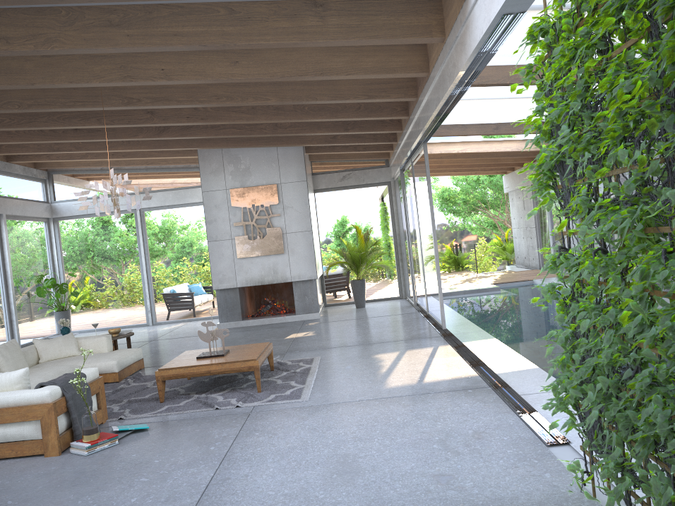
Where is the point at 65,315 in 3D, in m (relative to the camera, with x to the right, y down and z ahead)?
(-5.72, 1.32, 13.24)

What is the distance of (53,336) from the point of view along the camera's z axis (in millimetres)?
8866

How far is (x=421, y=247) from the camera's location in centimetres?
1079

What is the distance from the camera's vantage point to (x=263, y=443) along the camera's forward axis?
4656 millimetres

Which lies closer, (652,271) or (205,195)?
(652,271)

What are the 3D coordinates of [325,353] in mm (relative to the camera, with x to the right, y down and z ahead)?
(-162, 1316, 8222)

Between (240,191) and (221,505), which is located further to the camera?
(240,191)

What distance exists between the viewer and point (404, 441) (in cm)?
434

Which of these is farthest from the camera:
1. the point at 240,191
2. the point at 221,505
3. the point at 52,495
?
the point at 240,191

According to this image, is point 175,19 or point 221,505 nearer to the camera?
point 221,505

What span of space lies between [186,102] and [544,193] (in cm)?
602

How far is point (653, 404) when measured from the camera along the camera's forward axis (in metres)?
2.06

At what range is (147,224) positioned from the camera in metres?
14.3

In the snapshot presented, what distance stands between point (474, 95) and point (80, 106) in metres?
5.70

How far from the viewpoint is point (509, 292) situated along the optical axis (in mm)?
13667

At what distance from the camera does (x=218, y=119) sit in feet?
30.1

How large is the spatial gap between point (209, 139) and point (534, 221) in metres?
10.4

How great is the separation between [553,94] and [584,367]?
1190mm

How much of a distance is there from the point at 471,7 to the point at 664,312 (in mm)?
3162

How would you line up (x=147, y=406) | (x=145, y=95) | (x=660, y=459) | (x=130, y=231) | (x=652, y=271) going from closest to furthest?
(x=652, y=271), (x=660, y=459), (x=147, y=406), (x=145, y=95), (x=130, y=231)

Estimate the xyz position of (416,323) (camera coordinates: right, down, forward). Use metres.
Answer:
(1.26, 1.13, 10.03)

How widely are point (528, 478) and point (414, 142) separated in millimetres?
6238

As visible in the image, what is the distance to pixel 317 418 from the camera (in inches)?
203
